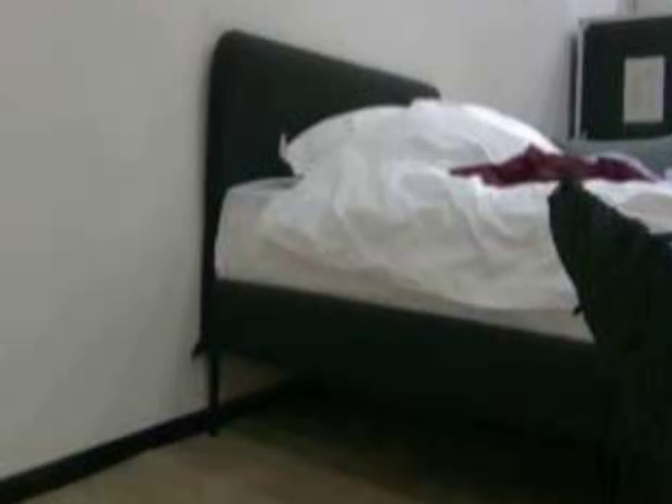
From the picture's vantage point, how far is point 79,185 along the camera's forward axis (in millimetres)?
1533

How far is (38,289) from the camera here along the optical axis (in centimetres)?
145.5

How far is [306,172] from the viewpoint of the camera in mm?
1862

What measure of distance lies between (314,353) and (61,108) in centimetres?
73.4

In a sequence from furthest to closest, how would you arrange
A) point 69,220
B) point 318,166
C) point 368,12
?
1. point 368,12
2. point 318,166
3. point 69,220

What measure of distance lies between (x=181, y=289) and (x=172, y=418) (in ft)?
0.84

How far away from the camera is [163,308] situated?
70.70 inches

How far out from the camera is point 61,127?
1.48m

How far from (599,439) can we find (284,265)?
0.73 meters

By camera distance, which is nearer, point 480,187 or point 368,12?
point 480,187

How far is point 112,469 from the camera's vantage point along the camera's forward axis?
5.415 feet

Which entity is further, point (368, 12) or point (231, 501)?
point (368, 12)

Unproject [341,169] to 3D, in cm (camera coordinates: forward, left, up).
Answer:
(174.5, -0.7, 15.2)

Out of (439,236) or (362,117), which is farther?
(362,117)

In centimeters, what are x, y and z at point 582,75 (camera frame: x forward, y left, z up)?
(487.4, -154.5, 86.5)

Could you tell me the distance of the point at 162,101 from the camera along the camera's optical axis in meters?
1.74

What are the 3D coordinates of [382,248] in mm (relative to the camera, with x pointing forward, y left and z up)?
(1609, -94, 9)

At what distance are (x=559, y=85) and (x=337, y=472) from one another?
10.901 ft

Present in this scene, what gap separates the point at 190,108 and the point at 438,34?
5.074 ft

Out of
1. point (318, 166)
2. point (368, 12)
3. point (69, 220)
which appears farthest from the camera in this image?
point (368, 12)

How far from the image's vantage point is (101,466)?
163.3cm

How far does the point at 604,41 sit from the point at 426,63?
2.27 meters

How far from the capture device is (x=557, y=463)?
1.90 meters
